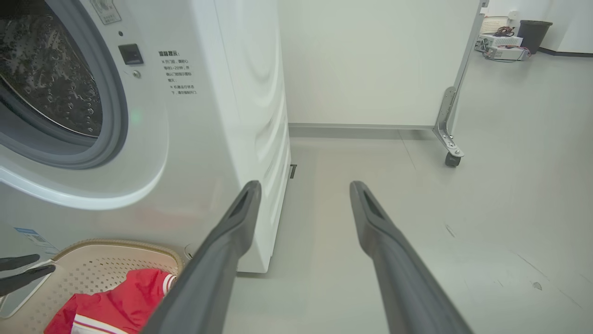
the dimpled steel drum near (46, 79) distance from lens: 49 cm.
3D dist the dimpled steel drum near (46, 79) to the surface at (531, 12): 459 cm.
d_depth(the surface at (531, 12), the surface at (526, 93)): 128 cm.
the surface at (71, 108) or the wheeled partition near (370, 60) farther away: The wheeled partition near (370, 60).
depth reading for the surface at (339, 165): 83 cm.
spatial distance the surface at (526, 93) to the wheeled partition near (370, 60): 135 cm.
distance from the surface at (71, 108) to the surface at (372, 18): 86 cm.
